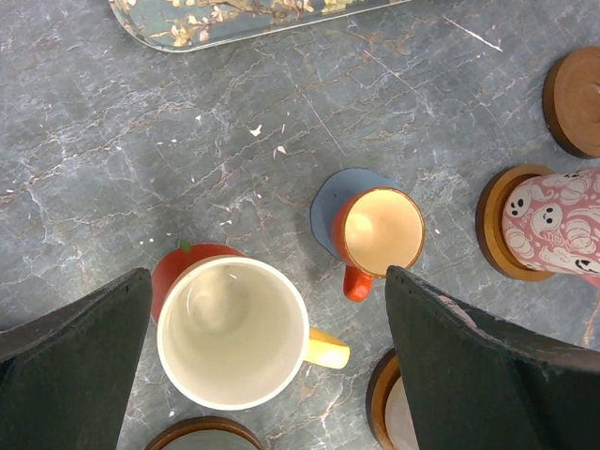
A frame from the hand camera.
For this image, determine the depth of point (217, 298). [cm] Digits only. 30.3
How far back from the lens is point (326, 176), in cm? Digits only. 34.1
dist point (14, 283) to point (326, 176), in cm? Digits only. 24.7
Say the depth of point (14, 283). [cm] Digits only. 26.8
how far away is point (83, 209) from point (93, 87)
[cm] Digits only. 9.0
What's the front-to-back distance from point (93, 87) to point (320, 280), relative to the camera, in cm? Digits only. 5.0
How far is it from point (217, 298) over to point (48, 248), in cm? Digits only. 12.6
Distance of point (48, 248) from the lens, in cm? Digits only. 27.6
